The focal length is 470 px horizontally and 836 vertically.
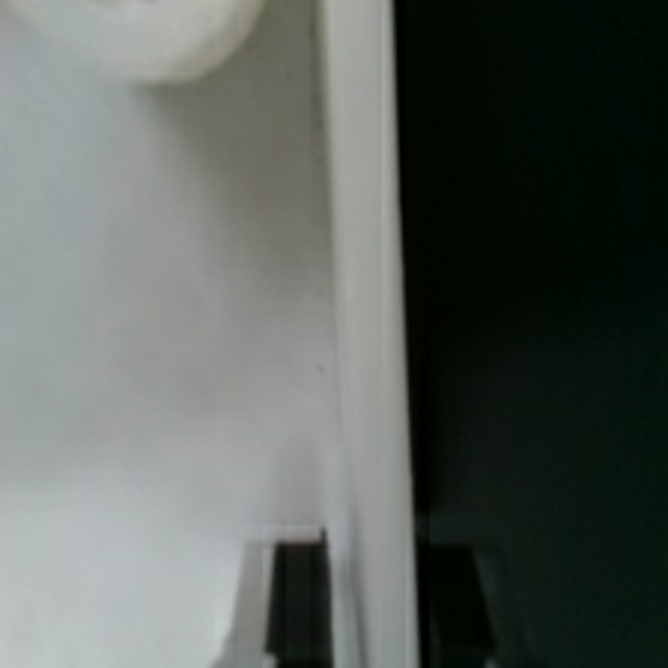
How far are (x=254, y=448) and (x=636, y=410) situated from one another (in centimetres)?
6.4

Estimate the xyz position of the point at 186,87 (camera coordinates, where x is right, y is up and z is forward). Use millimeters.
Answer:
(-24, 22, 75)

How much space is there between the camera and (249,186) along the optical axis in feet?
0.26

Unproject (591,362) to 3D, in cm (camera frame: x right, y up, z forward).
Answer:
(3.9, -0.3, 7.3)

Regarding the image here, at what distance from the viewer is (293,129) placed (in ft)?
0.26

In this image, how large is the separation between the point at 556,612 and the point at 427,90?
53 mm

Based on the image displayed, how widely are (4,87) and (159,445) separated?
39 millimetres

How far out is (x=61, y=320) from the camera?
7.8 cm

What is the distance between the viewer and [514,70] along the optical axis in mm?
65

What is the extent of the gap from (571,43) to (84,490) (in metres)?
0.09

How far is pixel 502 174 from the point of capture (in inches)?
2.65

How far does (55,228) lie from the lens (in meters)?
0.08

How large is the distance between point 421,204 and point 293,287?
0.084 ft

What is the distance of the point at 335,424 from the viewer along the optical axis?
0.08 m

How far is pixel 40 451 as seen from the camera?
8.1cm

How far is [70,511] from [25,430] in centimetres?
1.1

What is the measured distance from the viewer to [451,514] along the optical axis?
74mm

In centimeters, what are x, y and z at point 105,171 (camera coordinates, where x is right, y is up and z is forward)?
(-3.7, 1.4, 7.5)
